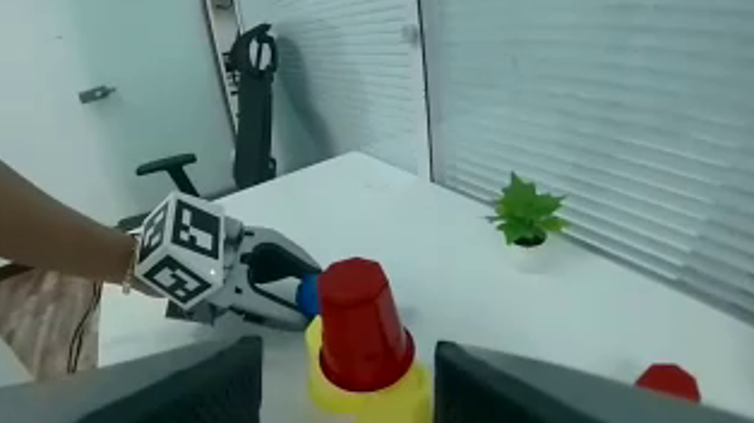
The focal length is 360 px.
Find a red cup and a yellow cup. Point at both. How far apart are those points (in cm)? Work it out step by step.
Red cup: at (366, 342), depth ≈ 22.3 cm
Yellow cup: at (397, 414), depth ≈ 22.4 cm
Gap across the image ≈ 6.2 cm
Depth gap = 22.4 - 22.3 = 0.1 cm
Distance = sqrt(gap across the image^2 + depth gap^2) = sqrt(6.2^2 + 0.1^2) = 6.2 cm
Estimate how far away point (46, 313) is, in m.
1.66
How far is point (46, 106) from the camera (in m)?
1.86
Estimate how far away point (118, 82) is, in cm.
203.0
